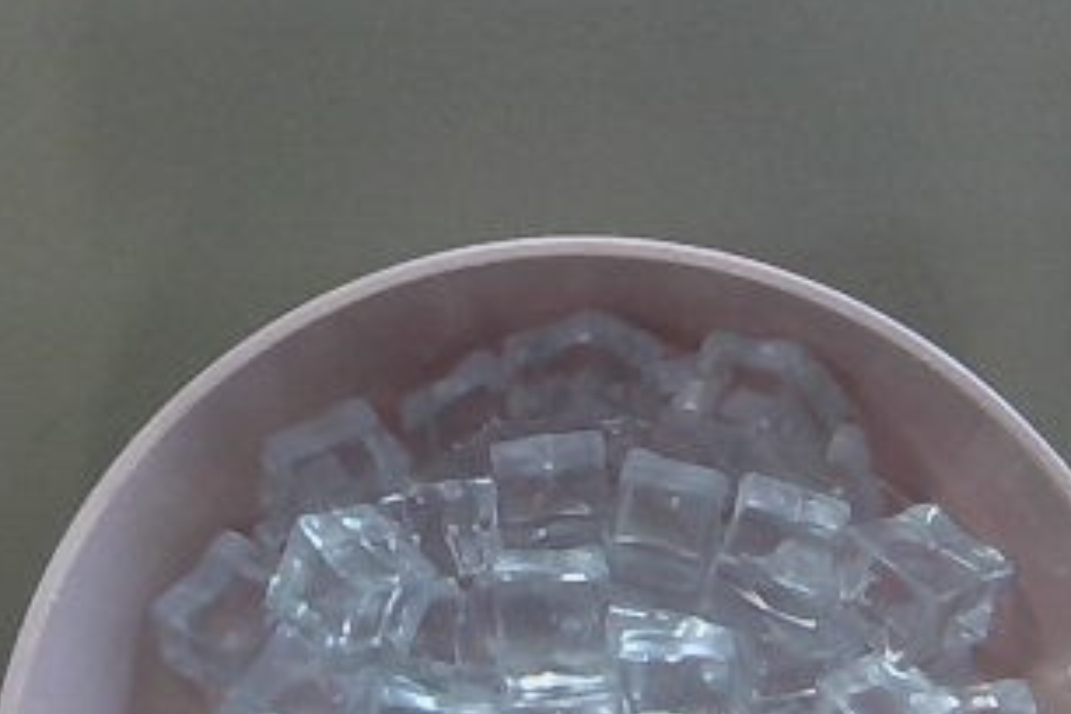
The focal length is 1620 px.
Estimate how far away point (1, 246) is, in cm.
38.1
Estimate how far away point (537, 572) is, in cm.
31.1
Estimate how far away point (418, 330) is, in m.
0.304
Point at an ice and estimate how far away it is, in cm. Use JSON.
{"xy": [211, 621], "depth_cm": 32.1}
